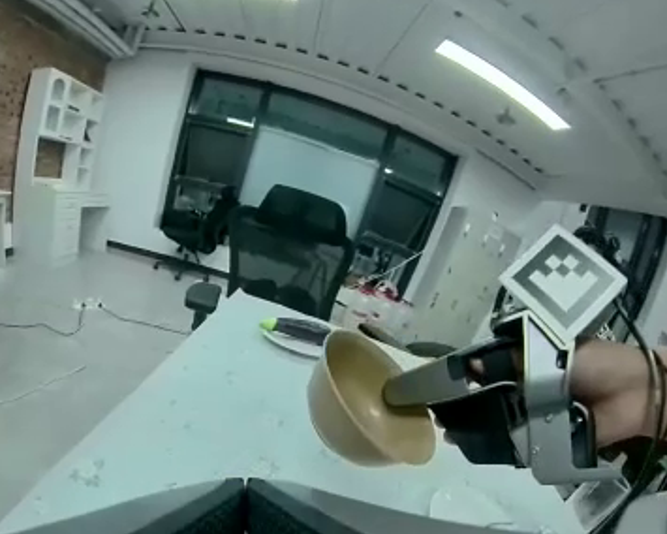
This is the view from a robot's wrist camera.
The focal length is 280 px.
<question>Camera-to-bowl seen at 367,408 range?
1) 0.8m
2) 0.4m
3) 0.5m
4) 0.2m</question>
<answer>4)</answer>
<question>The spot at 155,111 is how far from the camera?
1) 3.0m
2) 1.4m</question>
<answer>1)</answer>
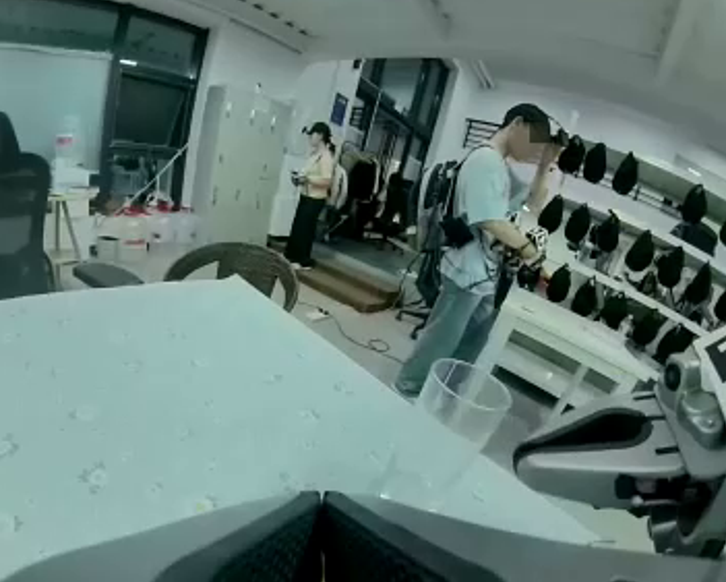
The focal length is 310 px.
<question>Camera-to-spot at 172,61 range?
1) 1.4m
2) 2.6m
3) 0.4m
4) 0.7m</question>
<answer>2)</answer>
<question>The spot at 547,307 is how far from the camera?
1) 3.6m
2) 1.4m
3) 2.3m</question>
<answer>2)</answer>
